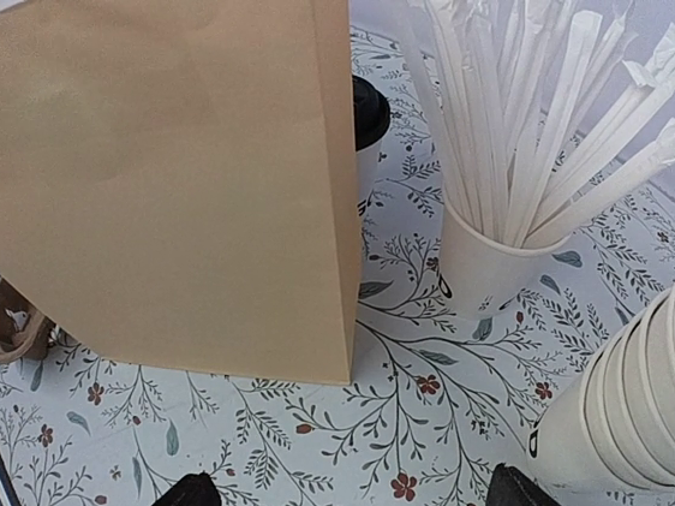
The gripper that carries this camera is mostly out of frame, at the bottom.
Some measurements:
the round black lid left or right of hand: right
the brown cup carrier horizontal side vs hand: left
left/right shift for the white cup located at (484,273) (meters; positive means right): 0.086
